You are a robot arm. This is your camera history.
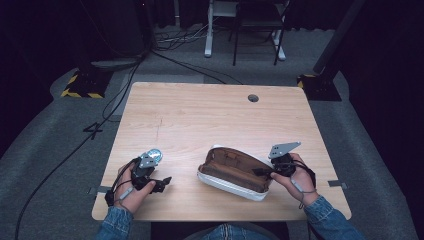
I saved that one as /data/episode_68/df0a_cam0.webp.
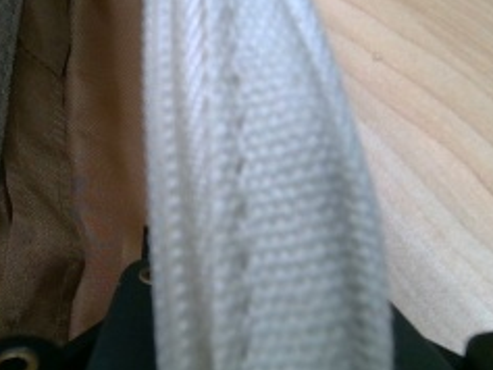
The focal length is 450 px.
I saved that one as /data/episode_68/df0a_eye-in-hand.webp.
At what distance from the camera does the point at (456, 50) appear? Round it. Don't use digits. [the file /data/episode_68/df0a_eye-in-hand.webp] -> nineteen centimetres
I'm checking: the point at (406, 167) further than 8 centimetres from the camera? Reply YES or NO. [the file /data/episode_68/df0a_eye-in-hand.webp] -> YES
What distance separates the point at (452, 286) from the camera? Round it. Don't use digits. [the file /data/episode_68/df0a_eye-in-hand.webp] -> sixteen centimetres
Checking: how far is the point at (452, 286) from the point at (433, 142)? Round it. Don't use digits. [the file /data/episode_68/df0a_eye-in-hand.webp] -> five centimetres
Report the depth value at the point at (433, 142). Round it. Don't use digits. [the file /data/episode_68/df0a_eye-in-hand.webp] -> eighteen centimetres
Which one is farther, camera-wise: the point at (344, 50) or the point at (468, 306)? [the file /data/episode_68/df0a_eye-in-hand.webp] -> the point at (344, 50)
